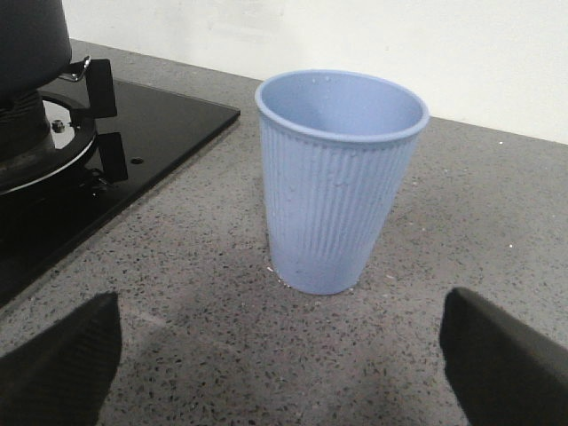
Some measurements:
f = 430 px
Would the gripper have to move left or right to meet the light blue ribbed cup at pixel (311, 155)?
right
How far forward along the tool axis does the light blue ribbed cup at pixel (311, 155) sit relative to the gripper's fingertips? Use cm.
7.5
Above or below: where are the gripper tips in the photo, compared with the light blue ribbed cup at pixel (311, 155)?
below
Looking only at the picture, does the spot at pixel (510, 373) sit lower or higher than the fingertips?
lower
